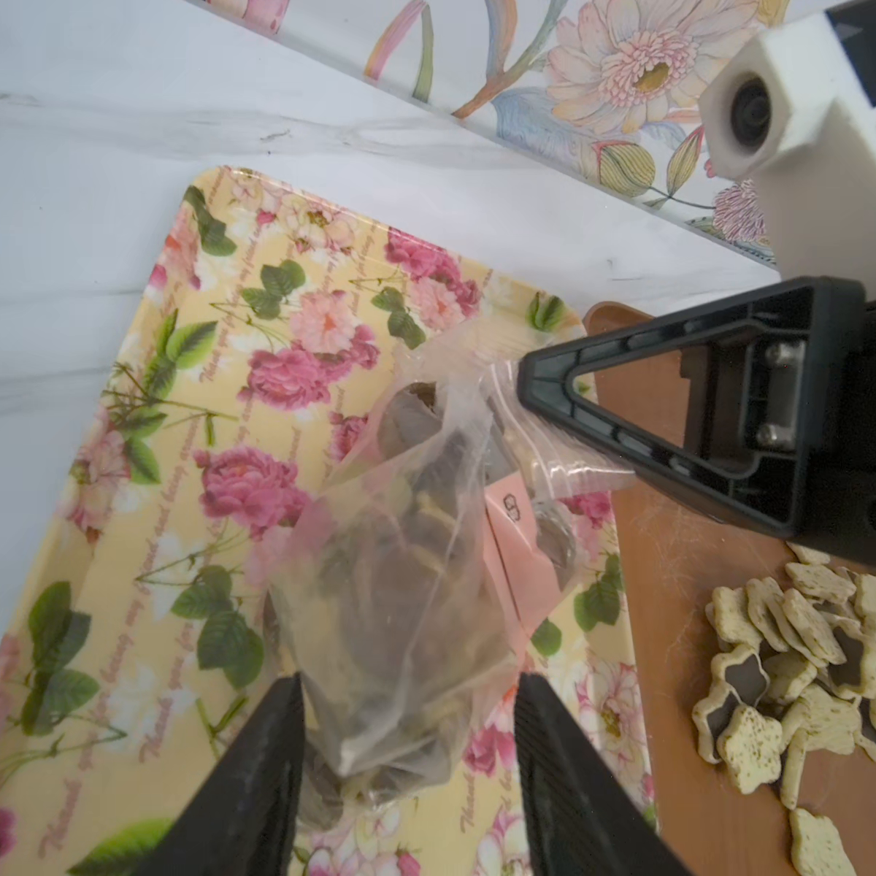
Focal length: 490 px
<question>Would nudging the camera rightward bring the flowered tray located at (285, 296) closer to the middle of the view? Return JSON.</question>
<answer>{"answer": "no"}</answer>
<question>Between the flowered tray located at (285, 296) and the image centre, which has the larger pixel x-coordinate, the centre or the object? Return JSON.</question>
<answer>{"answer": "the centre"}</answer>
